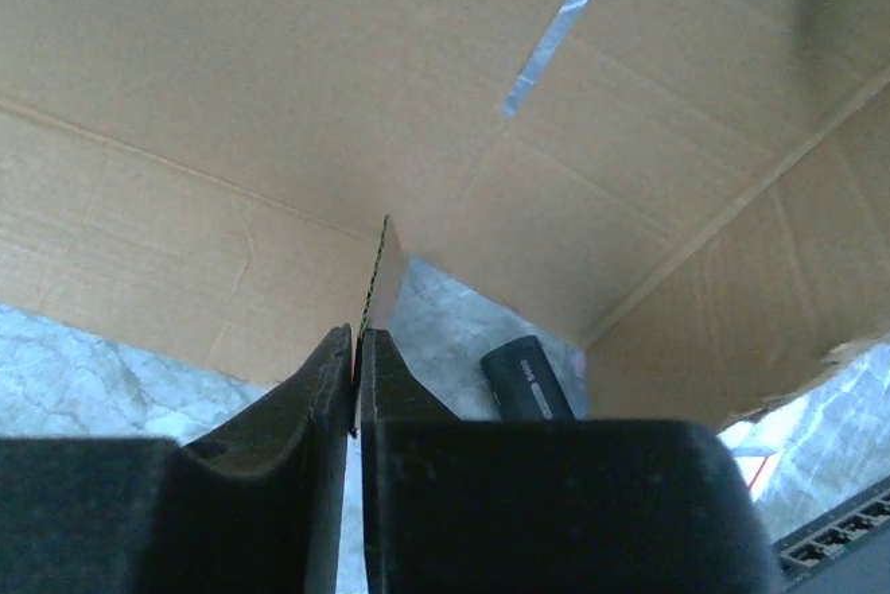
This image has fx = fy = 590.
the box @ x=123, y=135 L/R of the jaws ... left
the box offset from the gripper tips along pointing direction ... 7.2 cm
